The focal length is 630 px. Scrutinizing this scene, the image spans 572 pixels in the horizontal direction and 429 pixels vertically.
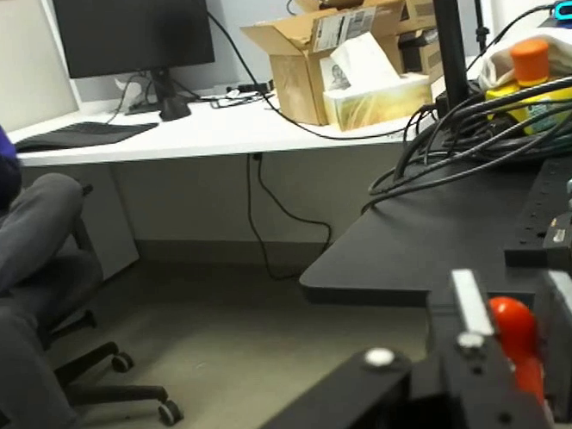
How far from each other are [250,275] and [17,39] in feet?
3.85

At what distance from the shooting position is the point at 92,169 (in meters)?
2.79

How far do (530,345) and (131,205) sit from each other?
282.1 cm

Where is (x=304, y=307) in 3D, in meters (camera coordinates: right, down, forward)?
(0.068, 0.325, 2.219)

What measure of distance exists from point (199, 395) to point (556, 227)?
5.366ft

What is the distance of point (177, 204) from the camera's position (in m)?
2.75

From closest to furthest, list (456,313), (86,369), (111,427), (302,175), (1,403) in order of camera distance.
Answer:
(456,313) < (1,403) < (111,427) < (86,369) < (302,175)

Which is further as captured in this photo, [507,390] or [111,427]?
[111,427]

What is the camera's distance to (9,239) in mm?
1379

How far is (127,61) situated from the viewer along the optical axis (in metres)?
2.29

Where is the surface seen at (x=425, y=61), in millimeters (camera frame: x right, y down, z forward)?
(388, -427, 1745)

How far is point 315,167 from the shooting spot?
7.672ft

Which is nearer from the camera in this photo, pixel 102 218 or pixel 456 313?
pixel 456 313

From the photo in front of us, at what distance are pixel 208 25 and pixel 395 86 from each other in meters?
0.98

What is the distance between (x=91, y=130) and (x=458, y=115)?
1.66 m

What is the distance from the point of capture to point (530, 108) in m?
0.61

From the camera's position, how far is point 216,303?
2.43 m

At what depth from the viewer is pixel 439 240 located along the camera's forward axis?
1.649 feet

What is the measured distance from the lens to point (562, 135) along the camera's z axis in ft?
1.92

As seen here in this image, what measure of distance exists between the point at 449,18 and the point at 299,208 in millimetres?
1758

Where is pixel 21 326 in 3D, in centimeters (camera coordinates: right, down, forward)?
(-51.6, 22.6, 134.9)

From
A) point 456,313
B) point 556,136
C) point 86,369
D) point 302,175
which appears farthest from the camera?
point 302,175

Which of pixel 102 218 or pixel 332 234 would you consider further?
pixel 102 218
